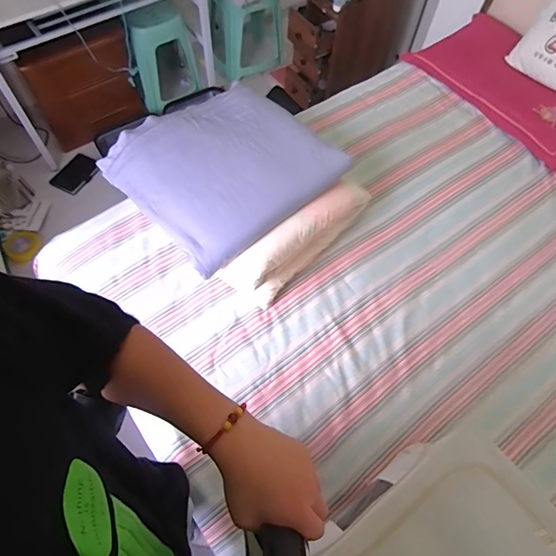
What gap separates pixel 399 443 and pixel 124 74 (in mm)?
1828

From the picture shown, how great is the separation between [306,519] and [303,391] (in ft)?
2.328

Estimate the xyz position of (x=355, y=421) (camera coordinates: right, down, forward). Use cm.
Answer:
(19.9, 36.6, 108.8)

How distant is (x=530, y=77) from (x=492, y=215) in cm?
66.8

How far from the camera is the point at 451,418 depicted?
3.580ft

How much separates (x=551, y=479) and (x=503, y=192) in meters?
0.889

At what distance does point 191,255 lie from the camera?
1034mm

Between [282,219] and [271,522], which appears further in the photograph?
[282,219]

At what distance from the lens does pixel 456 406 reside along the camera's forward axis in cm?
110.7

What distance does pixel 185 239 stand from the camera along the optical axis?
103.7cm

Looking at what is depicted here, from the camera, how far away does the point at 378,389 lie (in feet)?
3.710

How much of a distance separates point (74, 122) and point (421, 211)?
1.644 meters

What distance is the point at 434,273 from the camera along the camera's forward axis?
51.30 inches

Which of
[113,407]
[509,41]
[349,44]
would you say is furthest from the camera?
[349,44]

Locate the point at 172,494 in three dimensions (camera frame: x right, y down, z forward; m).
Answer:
(-0.153, 0.313, 0.615)

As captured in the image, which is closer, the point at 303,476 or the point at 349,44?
the point at 303,476

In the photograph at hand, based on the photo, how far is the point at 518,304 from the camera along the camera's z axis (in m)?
1.249

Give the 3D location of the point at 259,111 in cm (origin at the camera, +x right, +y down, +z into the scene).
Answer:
(-5.5, -48.9, 125.0)

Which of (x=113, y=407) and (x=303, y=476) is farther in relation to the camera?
(x=113, y=407)

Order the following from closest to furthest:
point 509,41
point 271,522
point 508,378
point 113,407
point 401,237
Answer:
point 271,522 → point 113,407 → point 508,378 → point 401,237 → point 509,41

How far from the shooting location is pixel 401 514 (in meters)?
0.717

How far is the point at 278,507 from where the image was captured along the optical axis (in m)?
0.403

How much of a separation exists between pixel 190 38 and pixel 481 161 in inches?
64.79
